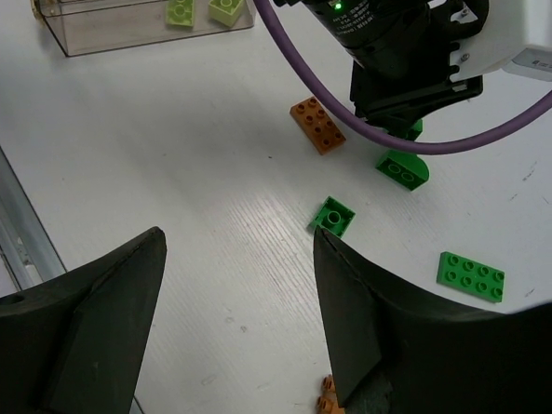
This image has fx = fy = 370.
[request] Please identify whether the small green brick at x=333, y=216 or the orange brick at x=308, y=113 is closer to the gripper's fingertips. Answer in JSON.
[reply] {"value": "small green brick"}
[request] OK, so which way does the green lego at x=464, y=274 need to be slid to line up with the gripper, left or right in this view? Answer in JSON.
[reply] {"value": "left"}
